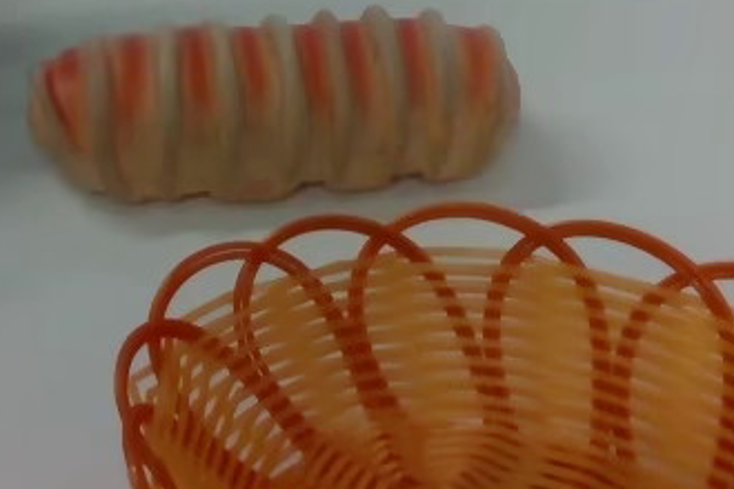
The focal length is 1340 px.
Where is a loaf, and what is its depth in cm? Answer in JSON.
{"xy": [279, 107], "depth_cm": 38.4}
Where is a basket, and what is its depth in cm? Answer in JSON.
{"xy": [546, 445], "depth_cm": 31.6}
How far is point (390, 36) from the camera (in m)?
0.402
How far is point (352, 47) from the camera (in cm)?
39.8
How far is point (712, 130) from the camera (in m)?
0.449
